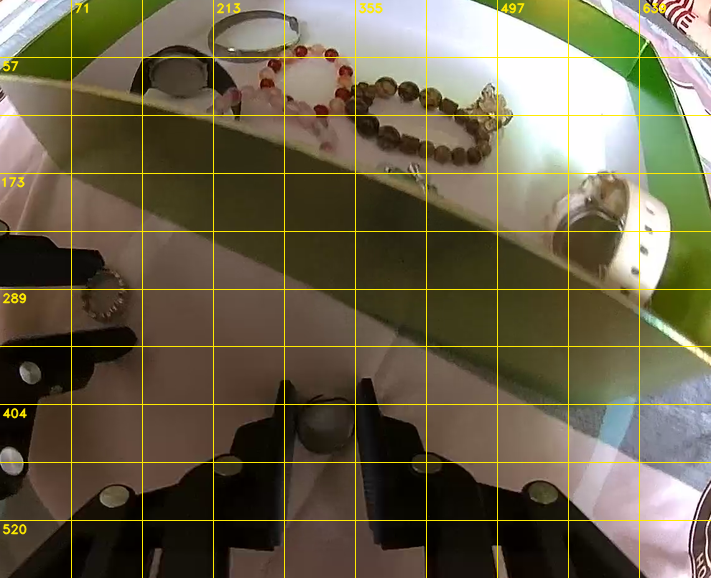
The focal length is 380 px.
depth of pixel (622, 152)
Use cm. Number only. 16.5
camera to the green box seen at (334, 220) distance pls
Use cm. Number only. 9.2
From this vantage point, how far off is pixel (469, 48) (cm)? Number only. 20.8
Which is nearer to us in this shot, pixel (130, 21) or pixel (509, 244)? pixel (509, 244)
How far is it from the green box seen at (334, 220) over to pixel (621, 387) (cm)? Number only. 10.2
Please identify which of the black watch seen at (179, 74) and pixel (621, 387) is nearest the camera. pixel (621, 387)
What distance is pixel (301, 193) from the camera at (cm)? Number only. 8.8
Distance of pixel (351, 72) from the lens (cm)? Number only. 18.3
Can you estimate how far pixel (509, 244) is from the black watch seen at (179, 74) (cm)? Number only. 17.7
